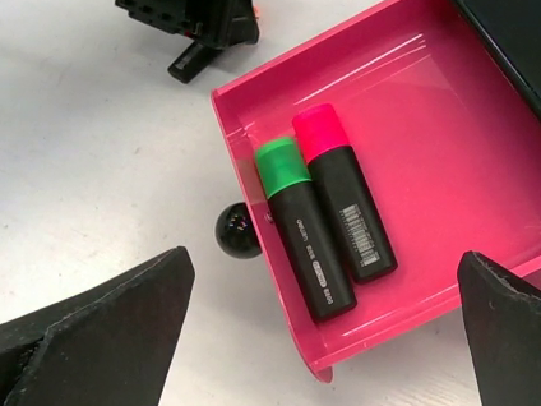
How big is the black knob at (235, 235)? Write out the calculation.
True size ~ 2.8 cm
Opposite edges: (227, 209), (243, 259)
Size in the image = sqrt((243 - 227)**2 + (259 - 209)**2) = 52 px
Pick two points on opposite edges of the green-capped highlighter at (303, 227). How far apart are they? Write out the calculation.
True size ~ 2.5 cm
Opposite edges: (280, 237), (325, 220)
Size in the image = sqrt((325 - 280)**2 + (237 - 220)**2) = 48 px
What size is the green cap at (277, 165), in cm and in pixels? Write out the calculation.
True size ~ 2.5 cm
Opposite edges: (260, 173), (300, 157)
Size in the image = sqrt((300 - 260)**2 + (173 - 157)**2) = 43 px
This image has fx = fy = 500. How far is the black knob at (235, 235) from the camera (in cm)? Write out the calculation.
Distance from the camera = focal length * true size / size in the image = 500 * 2.8 / 52 = 26.9 cm
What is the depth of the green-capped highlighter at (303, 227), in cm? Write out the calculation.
Distance from the camera = focal length * true size / size in the image = 500 * 2.5 / 48 = 26.0 cm
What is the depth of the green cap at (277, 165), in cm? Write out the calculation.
Distance from the camera = focal length * true size / size in the image = 500 * 2.5 / 43 = 29.1 cm
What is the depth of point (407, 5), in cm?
28.5
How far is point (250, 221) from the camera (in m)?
0.257
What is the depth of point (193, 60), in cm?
45.8
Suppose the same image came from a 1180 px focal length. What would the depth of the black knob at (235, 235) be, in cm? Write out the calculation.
Distance from the camera = focal length * true size / size in the image = 1180 * 2.8 / 52 = 63.5 cm
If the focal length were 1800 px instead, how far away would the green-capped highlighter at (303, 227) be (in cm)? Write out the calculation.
Distance from the camera = focal length * true size / size in the image = 1800 * 2.5 / 48 = 93.8 cm
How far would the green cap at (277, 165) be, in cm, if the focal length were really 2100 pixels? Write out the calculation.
Distance from the camera = focal length * true size / size in the image = 2100 * 2.5 / 43 = 122.1 cm
